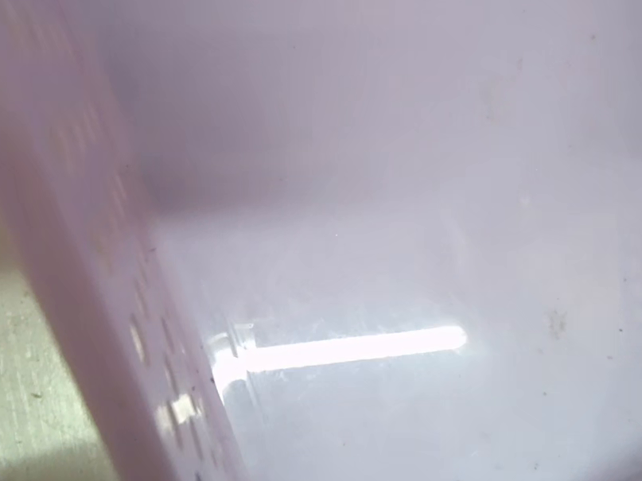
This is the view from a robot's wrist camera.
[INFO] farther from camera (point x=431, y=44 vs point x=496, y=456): point x=496, y=456
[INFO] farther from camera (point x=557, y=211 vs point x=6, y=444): point x=557, y=211
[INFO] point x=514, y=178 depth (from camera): 17 cm
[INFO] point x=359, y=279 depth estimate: 16 cm
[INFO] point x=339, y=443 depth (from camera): 17 cm
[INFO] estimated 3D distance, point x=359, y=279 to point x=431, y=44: 7 cm
